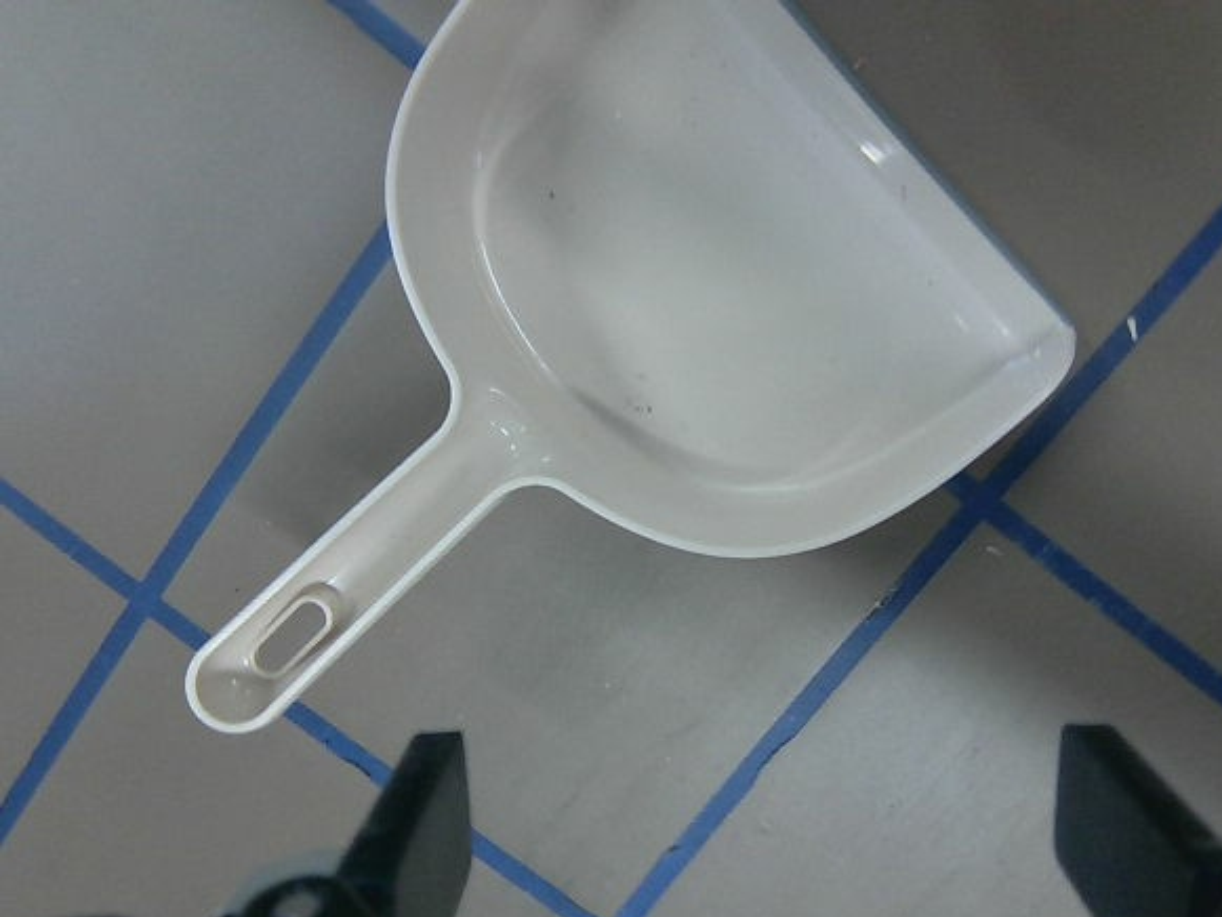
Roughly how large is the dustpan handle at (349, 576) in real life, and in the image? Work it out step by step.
Actual size ~ 13.6 cm
Opposite edges: (200, 718), (518, 417)
Size in pixels = sqrt((518 - 200)**2 + (718 - 417)**2) = 438 px
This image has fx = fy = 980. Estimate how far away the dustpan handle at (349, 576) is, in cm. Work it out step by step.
Distance from the camera = focal length * actual size / size in pixels = 980 * 13.6 / 438 = 30.4 cm
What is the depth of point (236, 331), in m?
0.38
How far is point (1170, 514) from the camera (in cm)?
36.8
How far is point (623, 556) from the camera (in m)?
0.39
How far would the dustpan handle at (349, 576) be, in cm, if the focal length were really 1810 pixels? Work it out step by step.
Distance from the camera = focal length * actual size / size in pixels = 1810 * 13.6 / 438 = 56.2 cm
